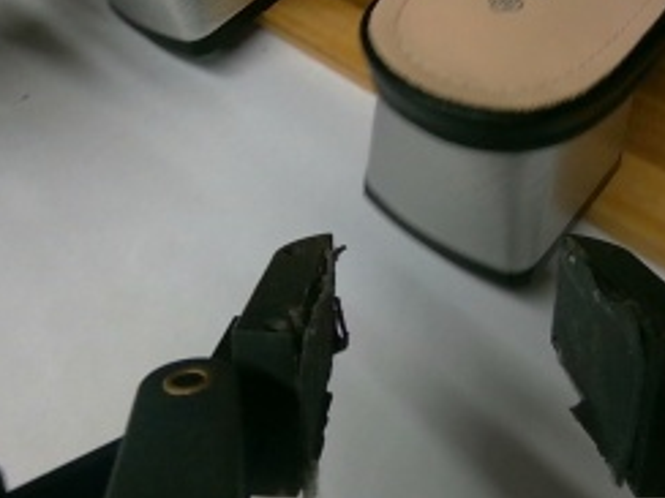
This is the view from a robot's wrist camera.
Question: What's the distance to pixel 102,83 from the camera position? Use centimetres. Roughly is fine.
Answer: It's 22cm away.

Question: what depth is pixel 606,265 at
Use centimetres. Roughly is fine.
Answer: It's roughly 8cm from the lens.

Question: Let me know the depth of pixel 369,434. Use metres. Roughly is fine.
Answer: Depth: 0.14m.

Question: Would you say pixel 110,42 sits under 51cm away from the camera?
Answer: Yes

